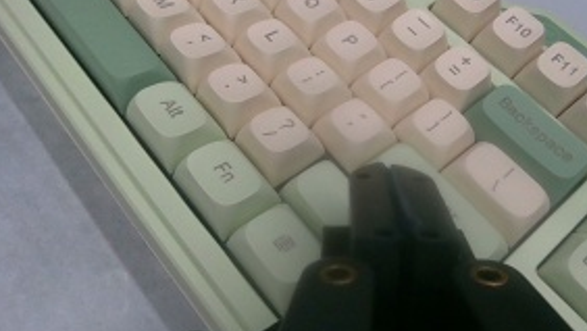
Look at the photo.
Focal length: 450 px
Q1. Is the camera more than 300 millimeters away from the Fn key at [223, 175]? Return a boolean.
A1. false

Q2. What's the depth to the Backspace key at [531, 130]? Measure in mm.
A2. 121

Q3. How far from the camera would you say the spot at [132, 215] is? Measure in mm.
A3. 121

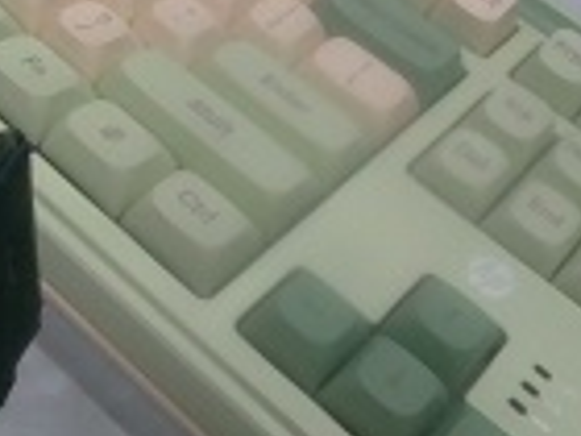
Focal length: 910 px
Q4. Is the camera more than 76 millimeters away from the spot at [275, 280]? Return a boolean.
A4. true

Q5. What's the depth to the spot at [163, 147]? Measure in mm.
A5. 180

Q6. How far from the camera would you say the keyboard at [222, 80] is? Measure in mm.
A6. 196

